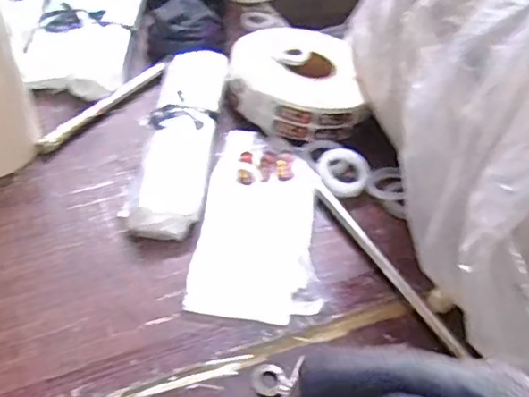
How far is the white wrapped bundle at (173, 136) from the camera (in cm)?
72.9
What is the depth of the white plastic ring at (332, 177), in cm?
68.5
